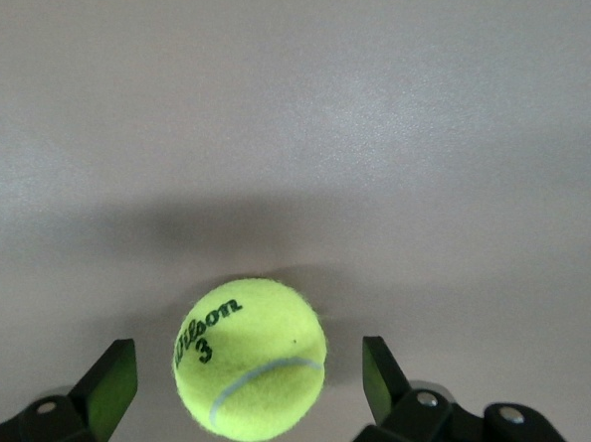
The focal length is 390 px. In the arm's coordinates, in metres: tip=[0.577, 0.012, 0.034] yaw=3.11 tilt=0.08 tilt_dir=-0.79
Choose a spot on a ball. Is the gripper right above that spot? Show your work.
Ball: pixel (249, 355)
Spot straight below the gripper: (249, 345)
Gap right in the picture: about 0.002 m
Gap up in the picture: about 0.000 m
Picture right, in the arm's axes = (cos(yaw), sin(yaw)) = (cos(3.11), sin(3.11)) = (-1.000, 0.032)
Picture up, in the arm's axes = (-sin(yaw), cos(yaw)) = (-0.032, -1.000)
Move = gap right * picture right + gap up * picture up = 0.002 * (-1.000, 0.032) + 0.000 * (-0.032, -1.000) = (-0.002, 0.000) m
New position = tip + move = (0.577, 0.012) + (-0.002, 0.000) = (0.575, 0.012) m
Length of the move = sqrt((-0.002)^2 + 0.000^2) = 0.002 m
Lined up (within 0.02 m)? 0.002 < 0.02, so yes
